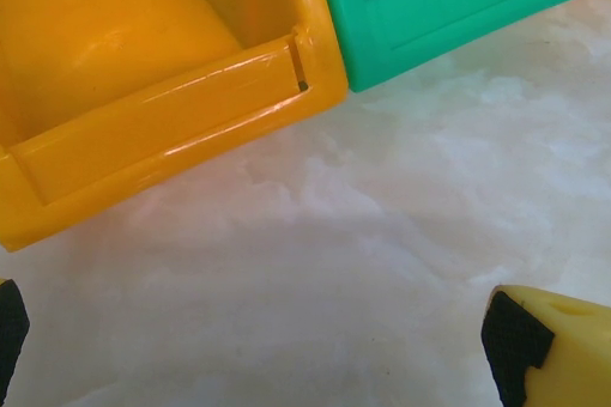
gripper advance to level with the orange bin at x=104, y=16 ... 16.8 cm
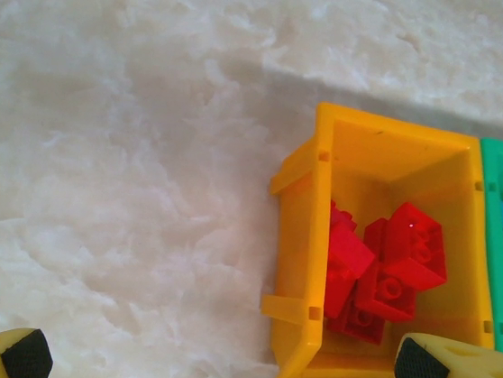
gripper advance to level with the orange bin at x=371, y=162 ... 19.3 cm
